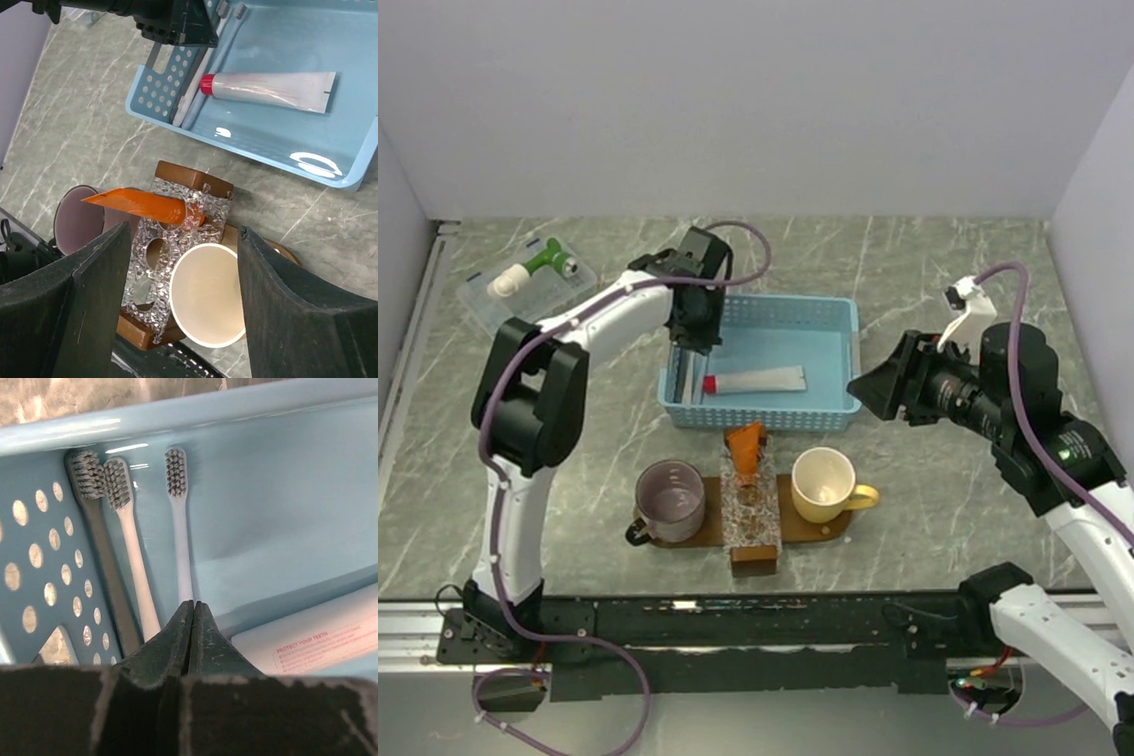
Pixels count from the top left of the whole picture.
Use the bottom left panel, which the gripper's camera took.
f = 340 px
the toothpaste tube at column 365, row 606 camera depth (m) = 0.169
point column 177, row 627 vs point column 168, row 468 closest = point column 177, row 627
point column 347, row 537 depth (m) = 0.172
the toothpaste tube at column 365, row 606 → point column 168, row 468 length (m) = 0.120
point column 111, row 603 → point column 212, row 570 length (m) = 0.054
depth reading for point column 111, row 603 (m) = 0.176
